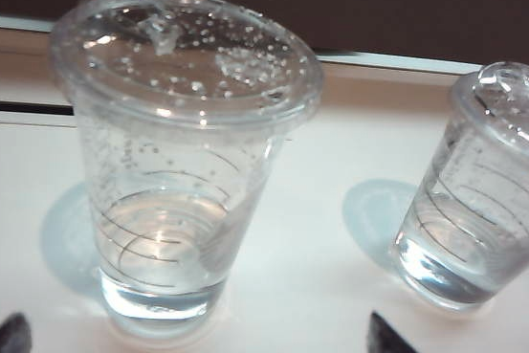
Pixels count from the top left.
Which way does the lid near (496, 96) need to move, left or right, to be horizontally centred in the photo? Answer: Left
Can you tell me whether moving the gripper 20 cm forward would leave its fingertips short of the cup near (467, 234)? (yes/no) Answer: No
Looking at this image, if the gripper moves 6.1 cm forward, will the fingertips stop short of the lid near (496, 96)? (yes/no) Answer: Yes
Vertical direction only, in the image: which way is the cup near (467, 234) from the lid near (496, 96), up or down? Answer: Down
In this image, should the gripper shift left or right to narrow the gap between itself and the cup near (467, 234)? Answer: Right
